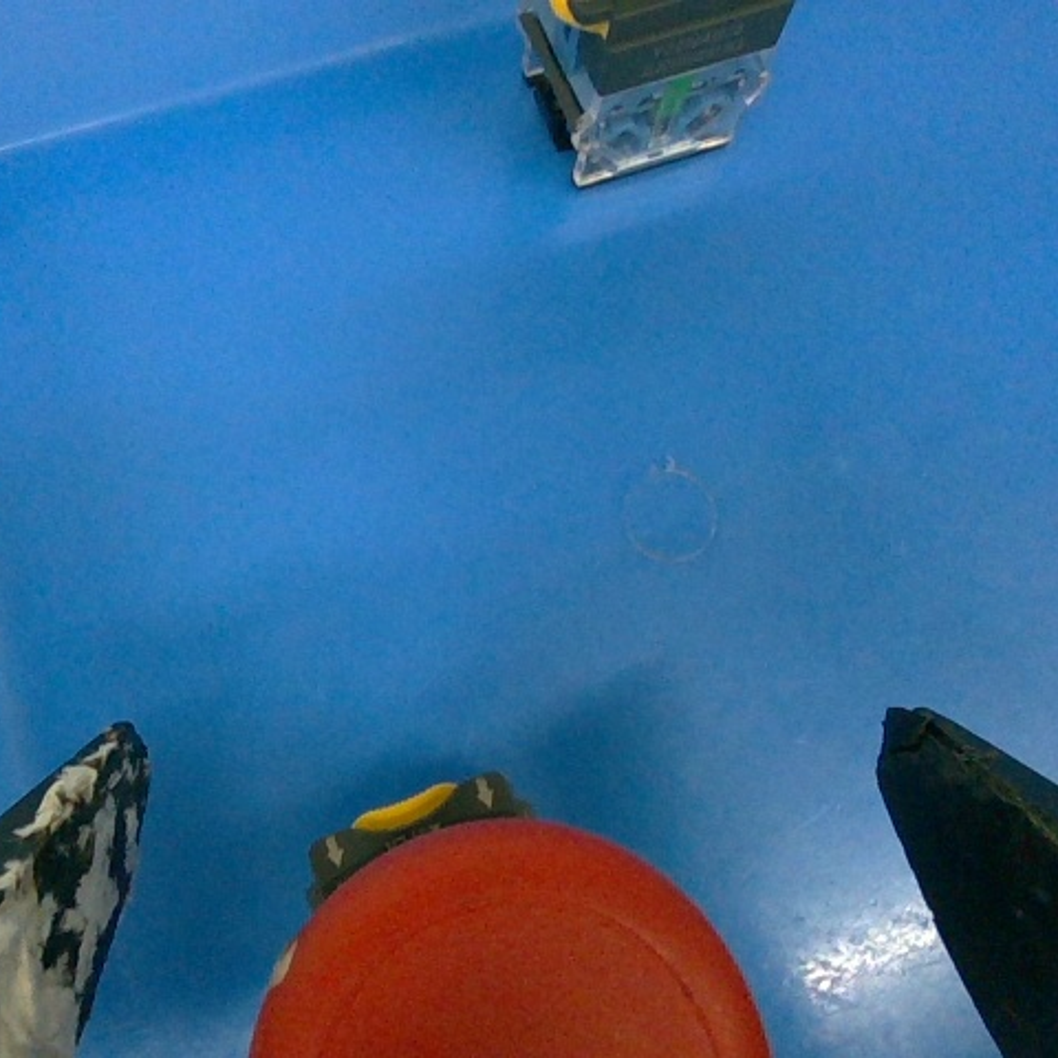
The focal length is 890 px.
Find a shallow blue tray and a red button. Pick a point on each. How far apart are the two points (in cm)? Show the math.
Shallow blue tray: pixel (270, 439), depth ≈ 14.7 cm
Red button: pixel (514, 946), depth ≈ 6.8 cm
Gap across the image ≈ 5.9 cm
Depth gap = 14.7 - 6.8 = 7.9 cm
Total distance = √(gap across the image² + depth gap²) = √(5.9² + 7.9²) = 9.9 cm
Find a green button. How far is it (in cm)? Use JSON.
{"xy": [660, 78], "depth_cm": 14.0}
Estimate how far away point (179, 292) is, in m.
0.154
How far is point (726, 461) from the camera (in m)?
0.148
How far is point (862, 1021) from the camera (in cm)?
12.6
